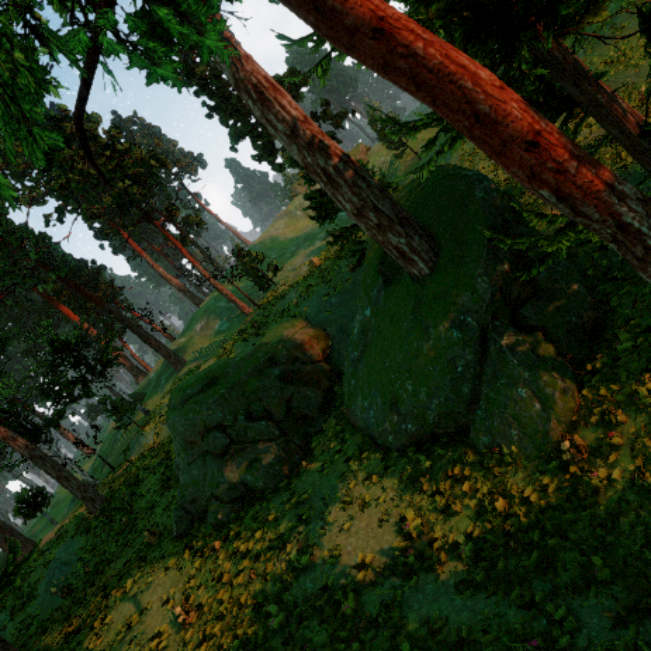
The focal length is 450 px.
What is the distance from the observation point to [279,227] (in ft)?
229

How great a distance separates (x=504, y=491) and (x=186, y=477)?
12263mm

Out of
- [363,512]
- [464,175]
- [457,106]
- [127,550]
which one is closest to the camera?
[457,106]

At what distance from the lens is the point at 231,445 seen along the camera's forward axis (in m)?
17.3

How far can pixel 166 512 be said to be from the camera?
66.2 ft

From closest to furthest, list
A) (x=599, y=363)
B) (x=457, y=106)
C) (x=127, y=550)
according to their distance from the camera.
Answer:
(x=457, y=106), (x=599, y=363), (x=127, y=550)

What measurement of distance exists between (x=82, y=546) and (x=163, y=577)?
31.5ft

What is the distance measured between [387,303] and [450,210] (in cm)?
401

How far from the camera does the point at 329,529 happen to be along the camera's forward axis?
44.9 ft

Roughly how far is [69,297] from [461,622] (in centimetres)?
6346

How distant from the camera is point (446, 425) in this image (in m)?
13.8

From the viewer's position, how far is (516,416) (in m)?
12.3

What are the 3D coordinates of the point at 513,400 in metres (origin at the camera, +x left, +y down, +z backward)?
(-5.19, 1.99, -12.46)

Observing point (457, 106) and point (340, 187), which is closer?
point (457, 106)

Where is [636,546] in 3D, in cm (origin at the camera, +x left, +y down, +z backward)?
(-589, 413, -878)

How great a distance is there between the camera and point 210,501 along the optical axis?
684 inches

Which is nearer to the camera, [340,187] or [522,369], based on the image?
[522,369]

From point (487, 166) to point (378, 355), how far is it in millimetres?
19263

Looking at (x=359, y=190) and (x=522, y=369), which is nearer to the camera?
(x=522, y=369)

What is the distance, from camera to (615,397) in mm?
11223

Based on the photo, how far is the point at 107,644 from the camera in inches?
613

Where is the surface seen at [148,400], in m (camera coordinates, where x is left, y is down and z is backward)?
(17.48, 7.15, -45.83)

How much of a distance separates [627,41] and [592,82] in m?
22.1
